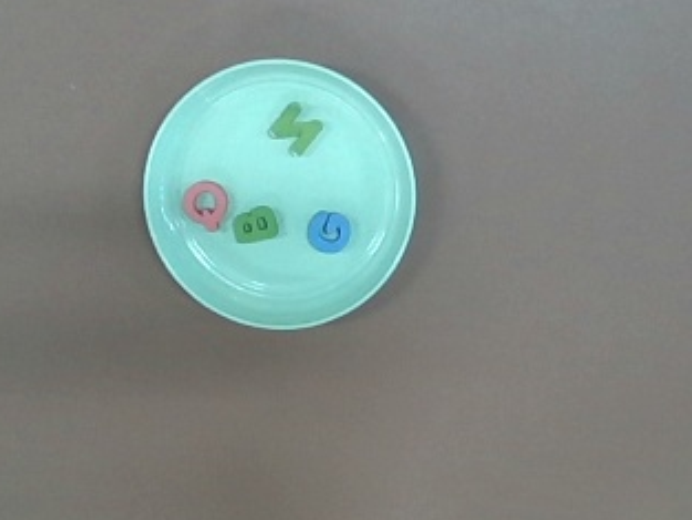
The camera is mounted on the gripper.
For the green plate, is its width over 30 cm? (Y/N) N.
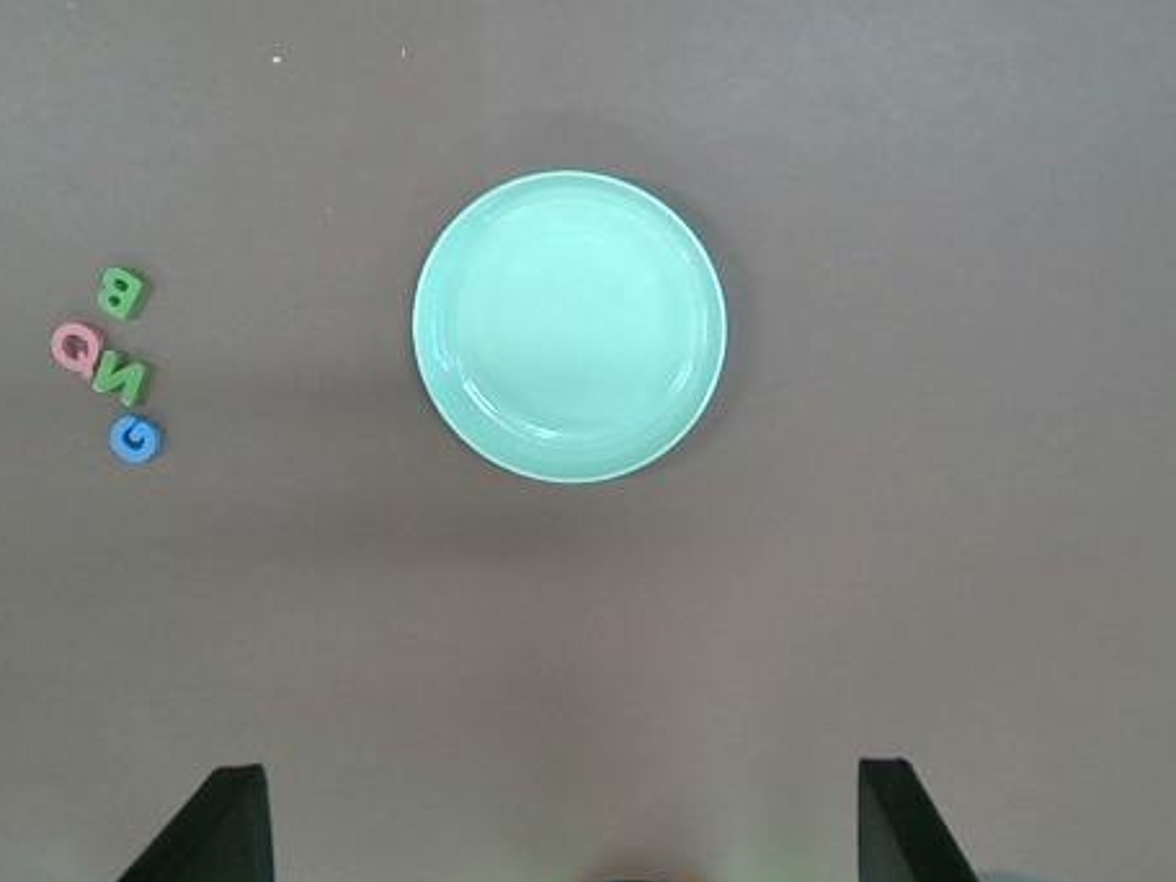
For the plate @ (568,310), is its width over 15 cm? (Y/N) Y.
